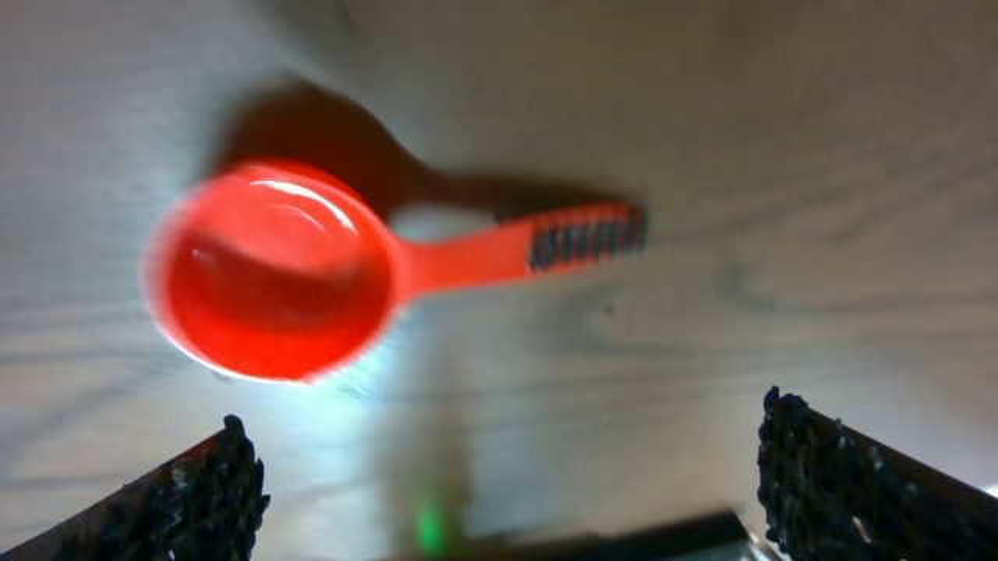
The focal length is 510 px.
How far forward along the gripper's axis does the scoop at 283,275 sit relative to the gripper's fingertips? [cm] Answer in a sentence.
Counting only the direction the gripper points, the scoop at 283,275 is ahead of the jaw tips by 7.7 centimeters.

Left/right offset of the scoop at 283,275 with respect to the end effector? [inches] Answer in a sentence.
Taken left-right from the claw, the scoop at 283,275 is located 2.7 inches left.

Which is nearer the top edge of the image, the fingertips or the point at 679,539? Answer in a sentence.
The fingertips are closer to the top edge than the point at 679,539.

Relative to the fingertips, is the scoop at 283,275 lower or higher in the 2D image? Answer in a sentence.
The scoop at 283,275 is higher in the 2D image.

